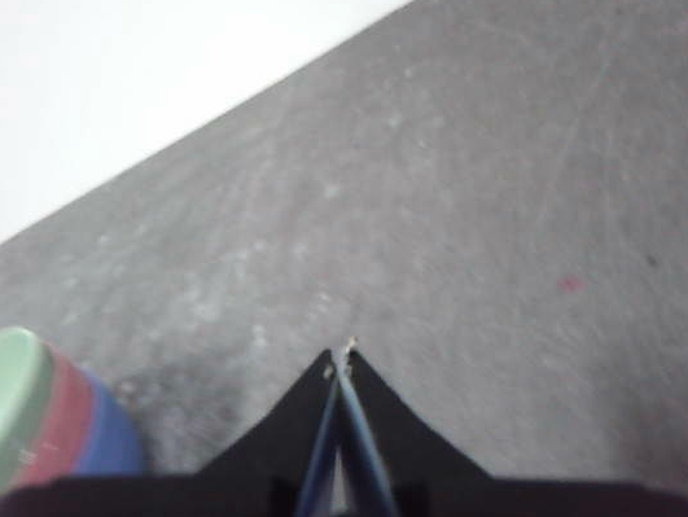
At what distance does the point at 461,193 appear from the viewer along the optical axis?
0.39 metres

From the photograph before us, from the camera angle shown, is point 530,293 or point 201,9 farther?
point 201,9

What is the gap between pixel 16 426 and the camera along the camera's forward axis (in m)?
0.27

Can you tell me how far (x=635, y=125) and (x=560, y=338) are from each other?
151 mm

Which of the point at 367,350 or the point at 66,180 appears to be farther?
the point at 66,180

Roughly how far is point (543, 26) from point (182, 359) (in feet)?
1.29

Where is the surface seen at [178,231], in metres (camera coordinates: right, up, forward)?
(-0.172, 0.028, 0.606)

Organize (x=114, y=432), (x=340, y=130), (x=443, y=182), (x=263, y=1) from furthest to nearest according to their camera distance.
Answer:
(x=263, y=1), (x=340, y=130), (x=443, y=182), (x=114, y=432)

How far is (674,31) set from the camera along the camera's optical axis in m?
0.38

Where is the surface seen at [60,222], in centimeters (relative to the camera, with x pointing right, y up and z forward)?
(-42.2, 5.4, 86.8)

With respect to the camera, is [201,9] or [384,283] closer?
[384,283]

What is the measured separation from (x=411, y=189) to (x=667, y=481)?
25.8 cm

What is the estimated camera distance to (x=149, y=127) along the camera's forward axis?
0.84 metres

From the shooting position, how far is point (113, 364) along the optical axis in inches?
18.96

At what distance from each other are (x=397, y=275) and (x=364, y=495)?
273 millimetres

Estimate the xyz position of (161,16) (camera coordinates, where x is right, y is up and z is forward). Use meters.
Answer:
(-0.233, 0.309, 0.742)

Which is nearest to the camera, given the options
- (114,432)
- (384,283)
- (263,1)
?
(114,432)

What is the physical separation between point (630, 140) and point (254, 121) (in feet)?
1.59

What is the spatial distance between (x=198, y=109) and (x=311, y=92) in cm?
22.0

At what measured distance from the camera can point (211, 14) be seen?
73.9 cm

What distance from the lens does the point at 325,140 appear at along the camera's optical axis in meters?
0.57

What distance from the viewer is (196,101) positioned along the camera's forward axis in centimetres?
81.4

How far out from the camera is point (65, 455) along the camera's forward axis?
281 mm
